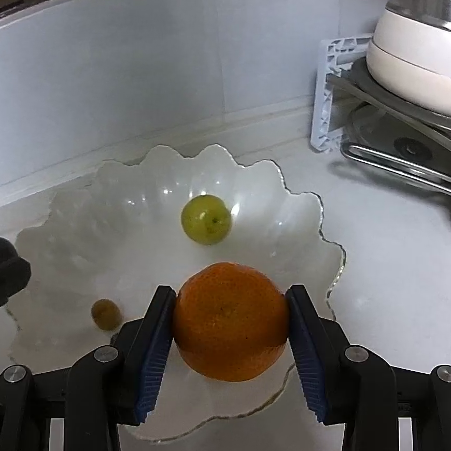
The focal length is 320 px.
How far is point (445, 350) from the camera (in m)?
0.222
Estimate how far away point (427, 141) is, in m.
0.403
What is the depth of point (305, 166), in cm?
42.4
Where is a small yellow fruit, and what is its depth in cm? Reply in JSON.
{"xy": [105, 312], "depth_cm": 24.5}
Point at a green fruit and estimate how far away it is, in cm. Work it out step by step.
Position in the image: (206, 219)
Opposite edges: (188, 201), (225, 238)
Size in pixels = sqrt((225 - 188)^2 + (238 - 201)^2) = 52 px
Actual size ≈ 5.0 cm
Depth = focal length * actual size / size in pixels = 320 * 5.0 / 52 = 30.8 cm
